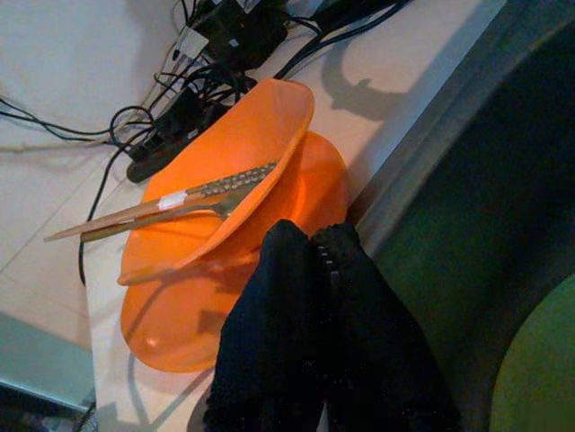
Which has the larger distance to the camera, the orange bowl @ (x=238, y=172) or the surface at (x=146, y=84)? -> Given the orange bowl @ (x=238, y=172) and the surface at (x=146, y=84), the farther one from the lens is the surface at (x=146, y=84).
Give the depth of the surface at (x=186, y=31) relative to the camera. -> Looking through the camera, the surface at (x=186, y=31) is about 60.3 cm away.
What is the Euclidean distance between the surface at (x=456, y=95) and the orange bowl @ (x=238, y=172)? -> The real-world distance between the surface at (x=456, y=95) and the orange bowl @ (x=238, y=172) is approximately 18.4 cm.
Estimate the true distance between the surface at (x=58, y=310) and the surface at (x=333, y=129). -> The straight-line distance between the surface at (x=58, y=310) and the surface at (x=333, y=129) is 76.2 cm.
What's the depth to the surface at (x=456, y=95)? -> From the look of it, the surface at (x=456, y=95) is 24.2 cm from the camera.
